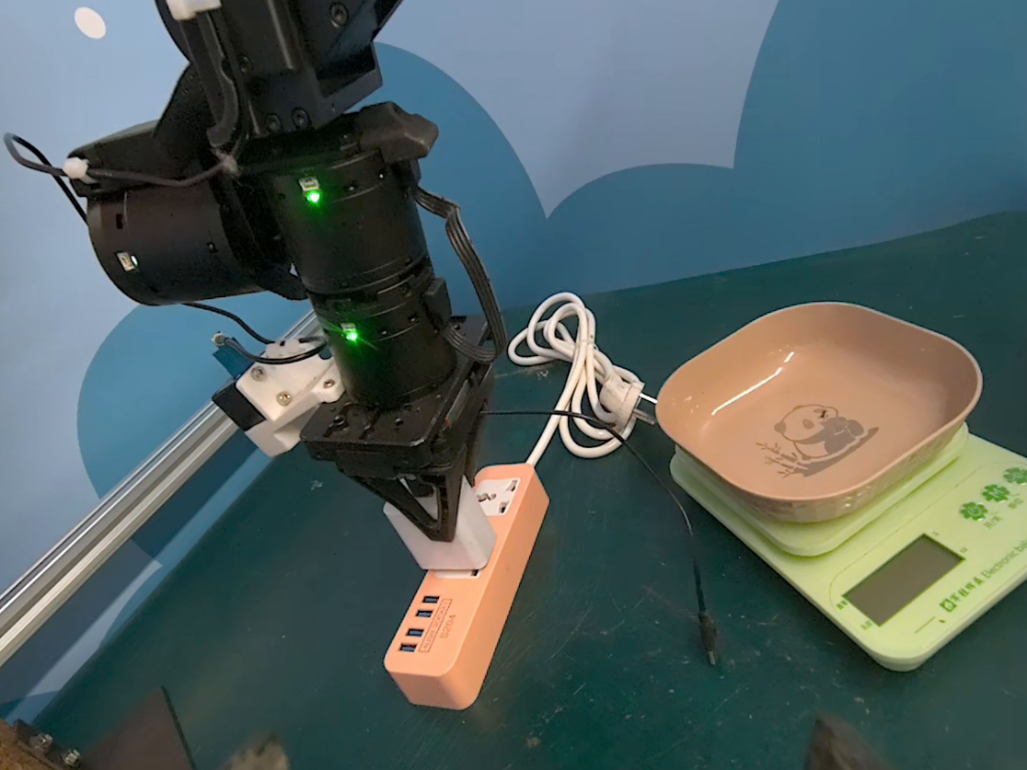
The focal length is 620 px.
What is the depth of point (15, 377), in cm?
48.3
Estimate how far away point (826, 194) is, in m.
0.573
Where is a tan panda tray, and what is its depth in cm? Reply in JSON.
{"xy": [819, 405], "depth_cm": 36.0}
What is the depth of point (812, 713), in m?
0.273
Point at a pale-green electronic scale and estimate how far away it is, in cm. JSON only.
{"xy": [943, 548], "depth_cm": 28.9}
